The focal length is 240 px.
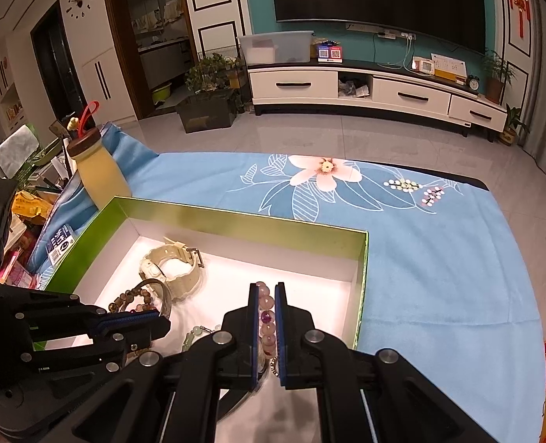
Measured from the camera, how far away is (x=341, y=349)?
2.65 inches

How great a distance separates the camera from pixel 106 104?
2.06 metres

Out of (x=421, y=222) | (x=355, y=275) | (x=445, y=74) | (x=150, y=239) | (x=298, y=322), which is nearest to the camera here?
(x=298, y=322)

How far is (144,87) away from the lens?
210.6 centimetres

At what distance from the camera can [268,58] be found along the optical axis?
4.451ft

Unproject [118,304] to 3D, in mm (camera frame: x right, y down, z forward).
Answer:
(-172, 91, 215)

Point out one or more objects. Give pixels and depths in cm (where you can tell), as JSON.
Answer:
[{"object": "bangle", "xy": [165, 299]}, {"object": "box walls", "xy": [364, 287], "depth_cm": 13.6}]

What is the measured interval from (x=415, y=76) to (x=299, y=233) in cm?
168.7

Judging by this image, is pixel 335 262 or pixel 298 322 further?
pixel 335 262

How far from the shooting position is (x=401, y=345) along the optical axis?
168 mm

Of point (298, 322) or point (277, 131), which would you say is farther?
point (277, 131)

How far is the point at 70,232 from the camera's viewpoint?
27.4 cm

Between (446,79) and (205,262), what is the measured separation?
2.02 meters

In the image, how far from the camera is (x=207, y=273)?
242mm

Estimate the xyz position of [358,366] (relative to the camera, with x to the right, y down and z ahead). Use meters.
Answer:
(0.028, 0.047, 0.064)

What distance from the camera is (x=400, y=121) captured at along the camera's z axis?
149.1cm

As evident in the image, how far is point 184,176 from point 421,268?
37.1cm

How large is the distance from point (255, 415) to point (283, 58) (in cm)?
174.5
